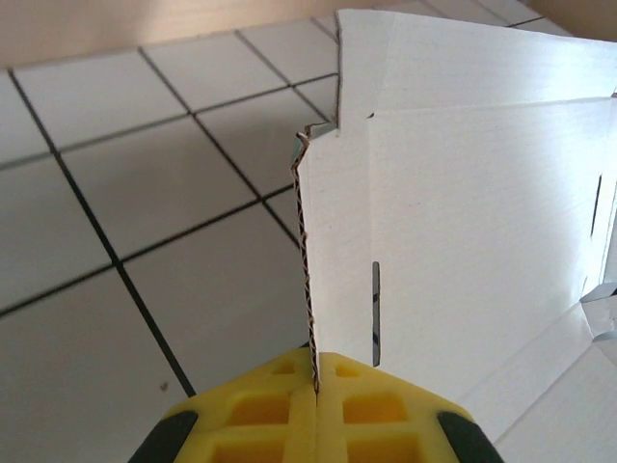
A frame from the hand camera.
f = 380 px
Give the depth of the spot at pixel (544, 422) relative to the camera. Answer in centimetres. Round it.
21 centimetres

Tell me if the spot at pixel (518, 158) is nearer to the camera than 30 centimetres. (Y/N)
Y

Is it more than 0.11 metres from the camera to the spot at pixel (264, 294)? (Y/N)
Y

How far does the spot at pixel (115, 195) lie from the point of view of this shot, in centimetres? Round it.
24 centimetres

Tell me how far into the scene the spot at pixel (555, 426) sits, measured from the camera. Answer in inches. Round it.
8 inches

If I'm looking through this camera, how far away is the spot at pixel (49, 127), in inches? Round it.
10 inches

